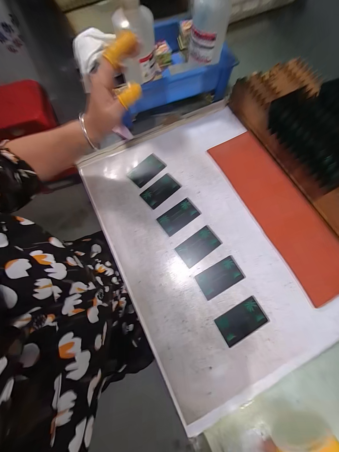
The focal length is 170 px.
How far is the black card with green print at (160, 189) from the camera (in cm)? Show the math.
Edge pixels: (146, 202), (174, 179)
Actual size ≈ 8.3 cm
Size in the image = √((174 − 146)² + (202 − 179)²) = 36 px
Depth = focal length × actual size / size in the image = 170 × 8.3 / 36 = 39.2 cm
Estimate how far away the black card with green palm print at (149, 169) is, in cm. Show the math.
Edge pixels: (132, 182), (160, 159)
Actual size ≈ 8.3 cm
Size in the image = √((160 − 132)² + (182 − 159)²) = 36 px
Depth = focal length × actual size / size in the image = 170 × 8.3 / 36 = 39.2 cm
